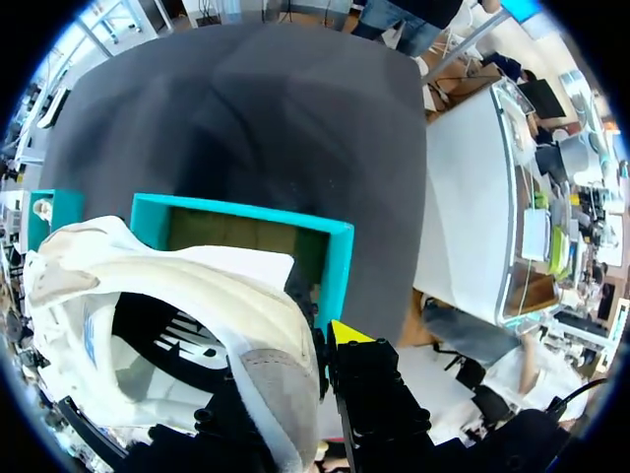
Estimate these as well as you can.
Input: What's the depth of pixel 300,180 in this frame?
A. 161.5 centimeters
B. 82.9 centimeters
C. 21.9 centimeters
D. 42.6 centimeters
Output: D. 42.6 centimeters
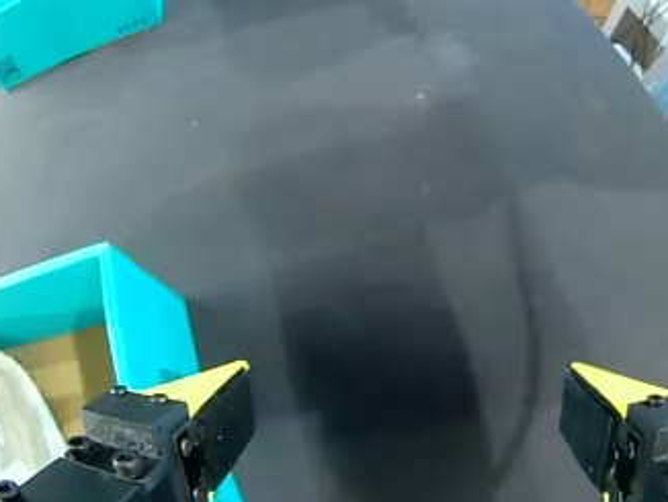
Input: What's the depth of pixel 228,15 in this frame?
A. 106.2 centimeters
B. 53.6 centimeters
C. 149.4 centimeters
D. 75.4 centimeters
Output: B. 53.6 centimeters
